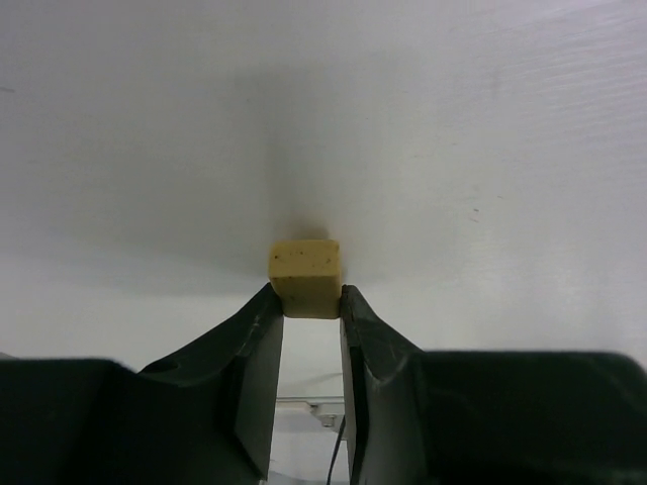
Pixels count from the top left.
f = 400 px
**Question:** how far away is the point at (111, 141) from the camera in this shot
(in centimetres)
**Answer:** Looks like 10.4 centimetres.

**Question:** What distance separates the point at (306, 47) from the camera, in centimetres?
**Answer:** Roughly 8.1 centimetres.

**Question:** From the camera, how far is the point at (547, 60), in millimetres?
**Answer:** I'd say 80 millimetres.

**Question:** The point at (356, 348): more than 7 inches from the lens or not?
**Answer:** No

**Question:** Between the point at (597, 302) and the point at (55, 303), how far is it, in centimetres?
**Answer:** About 24.6 centimetres, straight-line.

